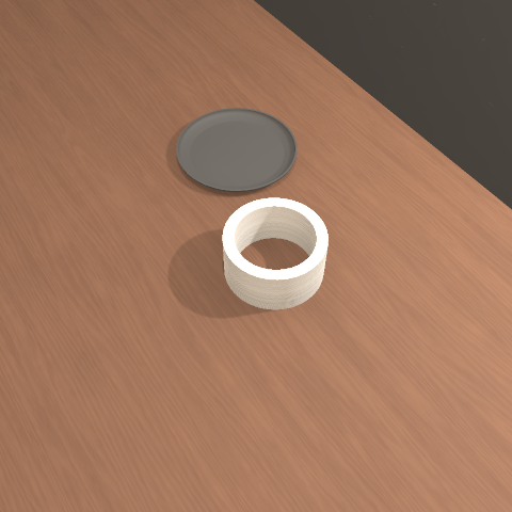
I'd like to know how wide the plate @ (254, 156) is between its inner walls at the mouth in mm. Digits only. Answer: 130
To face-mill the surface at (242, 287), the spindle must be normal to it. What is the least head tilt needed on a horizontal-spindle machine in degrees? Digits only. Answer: 0
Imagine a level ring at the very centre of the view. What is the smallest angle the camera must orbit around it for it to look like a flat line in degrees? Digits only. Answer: 52
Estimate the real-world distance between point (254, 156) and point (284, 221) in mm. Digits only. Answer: 124
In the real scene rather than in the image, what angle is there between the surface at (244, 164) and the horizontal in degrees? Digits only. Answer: 0
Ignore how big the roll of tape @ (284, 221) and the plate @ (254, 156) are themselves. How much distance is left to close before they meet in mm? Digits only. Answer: 49
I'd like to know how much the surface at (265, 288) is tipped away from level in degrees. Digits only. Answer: 90
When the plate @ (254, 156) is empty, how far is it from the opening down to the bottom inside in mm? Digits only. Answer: 8
